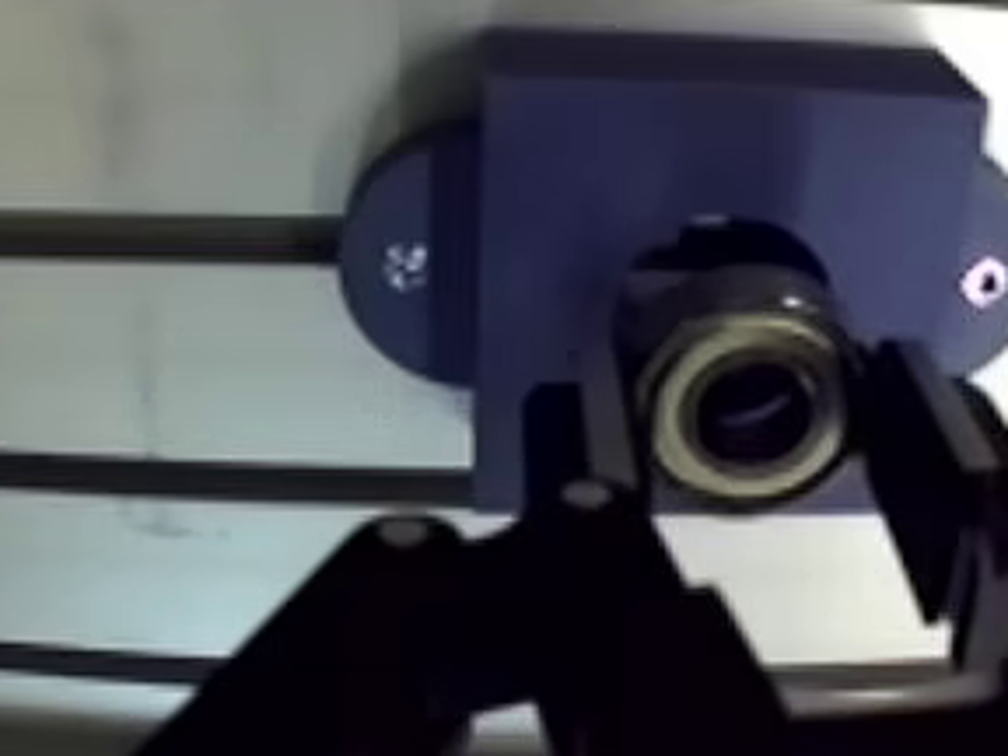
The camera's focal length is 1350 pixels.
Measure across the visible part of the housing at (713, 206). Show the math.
Physical size ≈ 10.4 cm
Edges: (350, 315), (984, 126)
Apparent size = sqrt((984 - 350)^2 + (315 - 126)^2) = 662 px
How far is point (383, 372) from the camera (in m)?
0.23
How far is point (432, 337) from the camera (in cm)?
21.8
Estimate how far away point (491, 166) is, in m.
0.19
